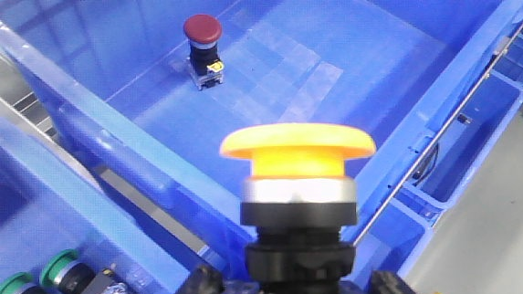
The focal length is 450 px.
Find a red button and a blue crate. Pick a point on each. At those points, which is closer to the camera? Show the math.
Red button: at (202, 27), depth ≈ 47.5 cm
Blue crate: at (386, 68), depth ≈ 56.4 cm
Compare the depths: 47.5 < 56.4
Closer: red button
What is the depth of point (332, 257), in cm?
10.4
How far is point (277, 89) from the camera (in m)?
0.534
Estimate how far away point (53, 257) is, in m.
0.376
